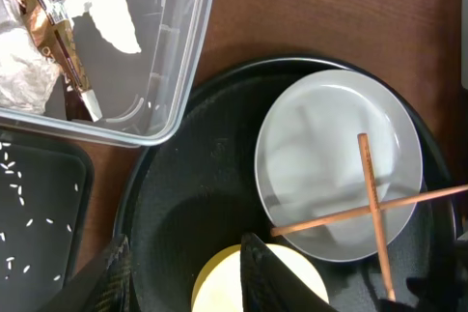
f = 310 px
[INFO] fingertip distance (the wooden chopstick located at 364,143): 24.5 centimeters
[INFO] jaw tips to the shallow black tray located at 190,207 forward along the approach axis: 16.4 centimeters
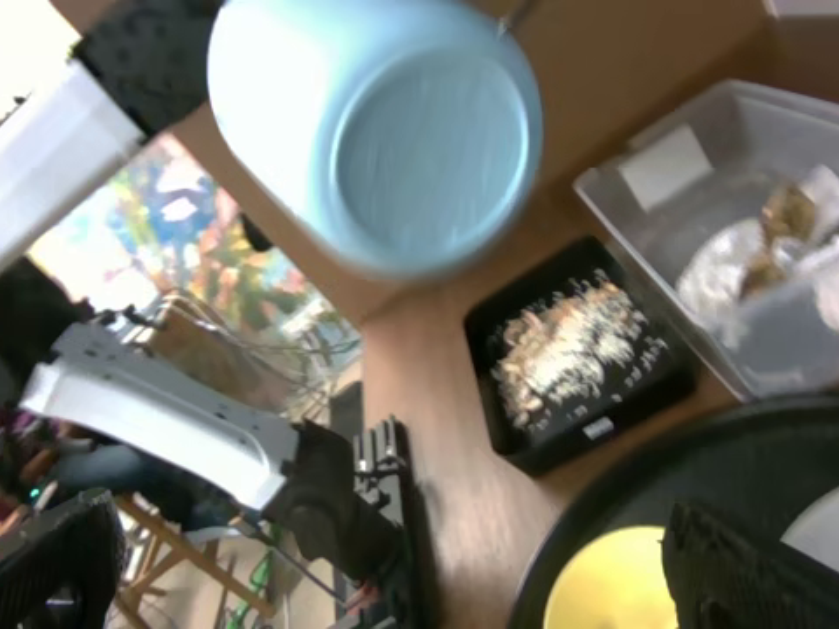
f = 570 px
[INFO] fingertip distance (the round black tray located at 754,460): 39.7 centimeters
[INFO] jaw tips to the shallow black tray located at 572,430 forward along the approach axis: 32.4 centimeters
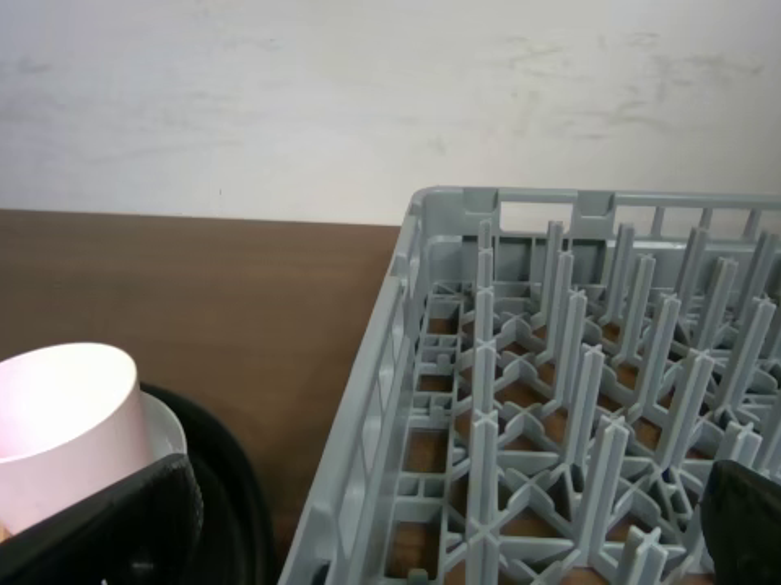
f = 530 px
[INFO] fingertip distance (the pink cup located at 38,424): 26.2 centimeters
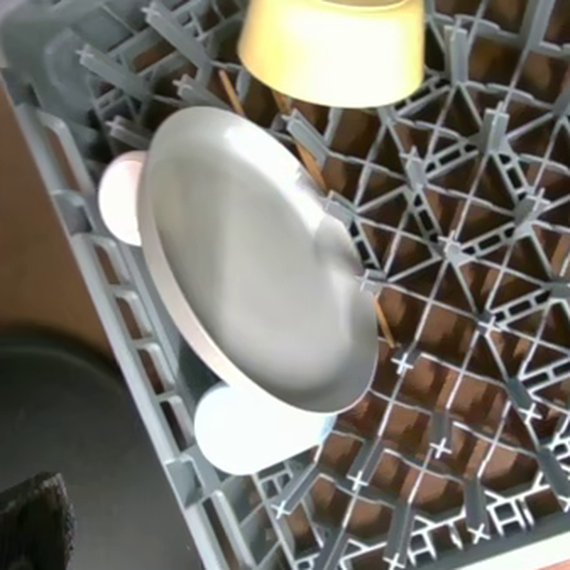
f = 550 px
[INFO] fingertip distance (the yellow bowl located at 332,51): 26.7 centimeters
